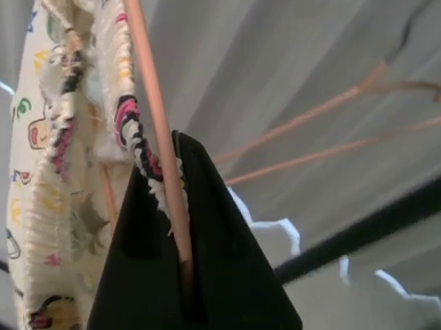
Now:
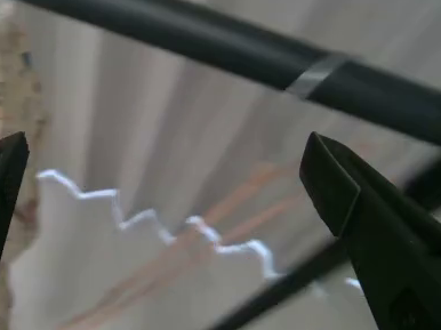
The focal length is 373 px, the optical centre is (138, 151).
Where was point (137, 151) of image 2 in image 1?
[181, 113]
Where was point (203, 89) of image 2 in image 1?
[261, 53]
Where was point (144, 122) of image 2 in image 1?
[193, 83]
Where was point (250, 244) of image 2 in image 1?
[281, 223]
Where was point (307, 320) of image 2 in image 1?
[329, 304]
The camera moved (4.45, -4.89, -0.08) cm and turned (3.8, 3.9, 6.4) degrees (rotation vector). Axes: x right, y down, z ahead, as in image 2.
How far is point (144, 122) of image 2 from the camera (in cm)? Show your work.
In image 1: (193, 83)
Lens distortion: small
Without the rotation = (193, 83) rotated by (-3.8, -3.9, -6.4) degrees = (160, 104)
Shift in y = 104 − 122 = -18 px
Pixels from centre = 104 − 151 = -47 px
Depth = (focal length × move down − pixels from centre × move ahead) ÷ shift = (373 × (-4.89) − (-47) × (-0.08)) ÷ (-18) = (-1823.97 − 3.76) ÷ (-18) = -1827.73 ÷ (-18) = 101.5 cm
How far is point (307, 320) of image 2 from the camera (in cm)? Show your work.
In image 1: (329, 304)
Lens distortion: small
Without the rotation = (329, 304) rotated by (-3.8, -3.9, -6.4) degrees = (320, 307)
Shift in x = 320 − 307 = 13 px
Pixels from centre = 320 − 138 = 182 px
Depth = (focal length × move right − pixels from centre × move ahead) ÷ shift = (373 × 4.45 − 182 × (-0.08)) ÷ 13 = (1659.85 − (-14.56)) ÷ 13 = 1674.41 ÷ 13 = 128.8 cm
